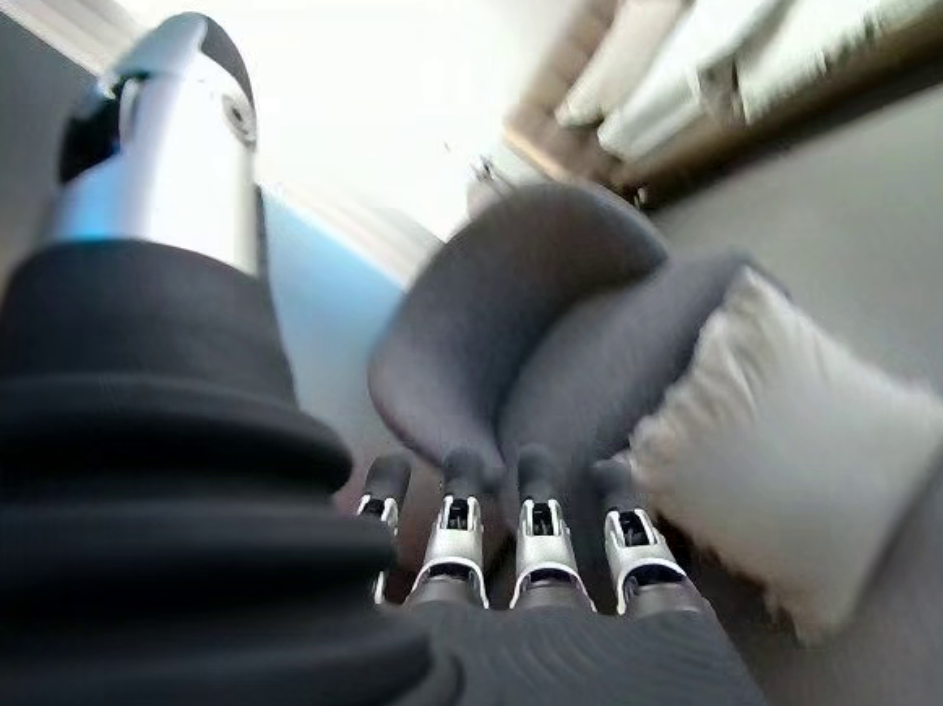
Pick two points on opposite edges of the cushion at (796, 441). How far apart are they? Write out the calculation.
Actual size ≈ 35.1 cm
Edges: (719, 558), (853, 356)
Apparent size = sqrt((853 - 719)^2 + (558 - 356)^2) = 242 px
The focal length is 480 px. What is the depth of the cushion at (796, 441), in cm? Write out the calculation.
Distance = focal length * actual size / apparent size = 480 * 35.1 / 242 = 69.6 cm
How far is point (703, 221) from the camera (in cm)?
180.8
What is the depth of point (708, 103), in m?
1.78
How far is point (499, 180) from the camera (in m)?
2.51
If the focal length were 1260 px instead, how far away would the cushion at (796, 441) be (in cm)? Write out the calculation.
Distance = focal length * actual size / apparent size = 1260 * 35.1 / 242 = 182.8 cm
